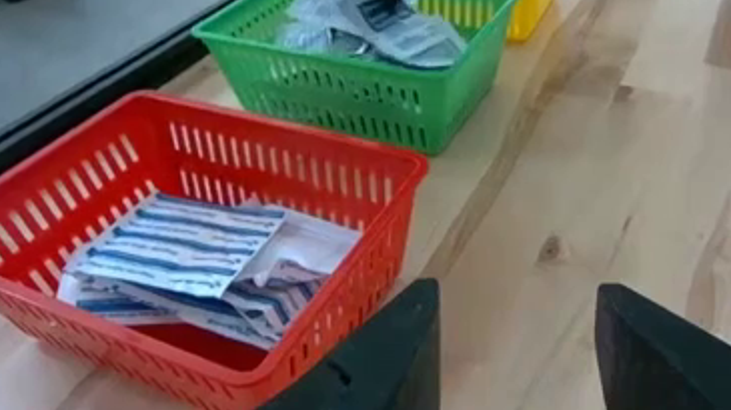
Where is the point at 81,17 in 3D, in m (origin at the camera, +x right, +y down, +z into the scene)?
(-1.125, -0.757, 2.776)

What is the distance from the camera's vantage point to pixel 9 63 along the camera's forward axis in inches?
98.80

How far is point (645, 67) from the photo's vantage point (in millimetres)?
393

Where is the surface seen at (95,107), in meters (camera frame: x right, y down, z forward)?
(-0.155, -0.057, 0.402)

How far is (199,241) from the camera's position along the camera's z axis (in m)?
0.27

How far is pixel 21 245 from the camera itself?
10.91 inches

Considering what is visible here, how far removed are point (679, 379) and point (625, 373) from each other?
0.02 metres

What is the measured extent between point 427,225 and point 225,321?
106mm

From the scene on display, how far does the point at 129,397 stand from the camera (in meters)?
0.25

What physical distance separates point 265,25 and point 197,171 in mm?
127

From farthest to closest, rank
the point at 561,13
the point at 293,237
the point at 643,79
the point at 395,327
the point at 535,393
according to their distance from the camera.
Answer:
1. the point at 561,13
2. the point at 643,79
3. the point at 293,237
4. the point at 535,393
5. the point at 395,327

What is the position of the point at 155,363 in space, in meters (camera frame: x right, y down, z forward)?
(-0.066, 0.050, 0.219)

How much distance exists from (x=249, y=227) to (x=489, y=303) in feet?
0.34

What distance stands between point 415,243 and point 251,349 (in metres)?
0.09

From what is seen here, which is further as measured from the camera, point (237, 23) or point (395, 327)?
point (237, 23)

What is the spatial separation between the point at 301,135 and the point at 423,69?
0.09 m

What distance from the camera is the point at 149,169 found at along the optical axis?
1.051 feet

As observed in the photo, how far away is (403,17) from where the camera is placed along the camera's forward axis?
0.35 metres

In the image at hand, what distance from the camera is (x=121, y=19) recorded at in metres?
2.72

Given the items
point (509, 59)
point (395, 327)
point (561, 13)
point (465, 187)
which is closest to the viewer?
point (395, 327)

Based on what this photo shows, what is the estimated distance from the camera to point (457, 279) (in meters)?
0.28

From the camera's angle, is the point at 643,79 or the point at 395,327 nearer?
the point at 395,327

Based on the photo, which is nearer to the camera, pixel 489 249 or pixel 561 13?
pixel 489 249
